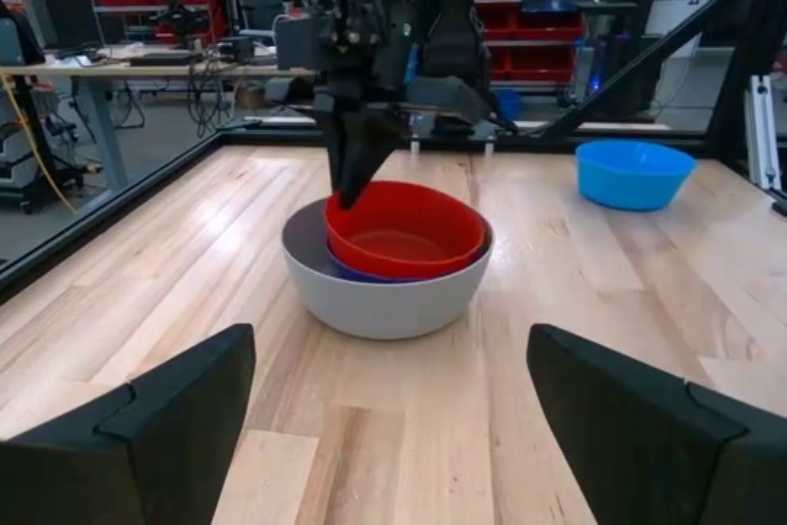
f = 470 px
If the jaws kept going straight ahead, would they pass within 5 cm of the larger grey bowl at pixel (384,309)? True or false?
false
L/R offset to the red bowl at pixel (408,232) from the tips, in cm?
3.6 cm right
If the gripper moves 13 cm in the direction it points, is it still short of the larger grey bowl at pixel (384,309), or not? True or false?
true
Question for the scene: gripper goes 13 cm ahead in its facing direction — is the red bowl at pixel (408,232) still beyond it? True or false?
true
